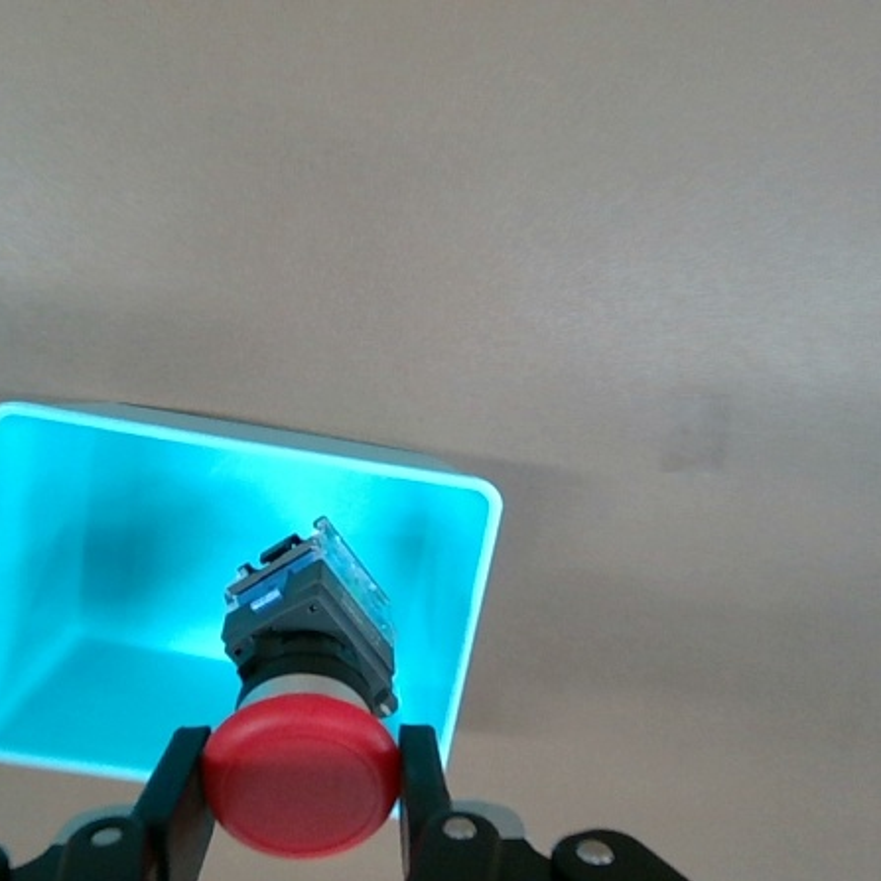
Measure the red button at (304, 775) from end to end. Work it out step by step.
True size: about 3.7 cm
Endpoints: (202, 775), (399, 775)
Size in pixels = 399 - 202 = 197 px
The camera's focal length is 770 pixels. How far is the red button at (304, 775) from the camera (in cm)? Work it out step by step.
Depth = focal length * true size / size in pixels = 770 * 3.7 / 197 = 14.5 cm
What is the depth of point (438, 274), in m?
0.27
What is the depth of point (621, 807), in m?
0.31
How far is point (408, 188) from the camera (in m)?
0.26
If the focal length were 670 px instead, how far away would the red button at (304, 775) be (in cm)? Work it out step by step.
Depth = focal length * true size / size in pixels = 670 * 3.7 / 197 = 12.6 cm
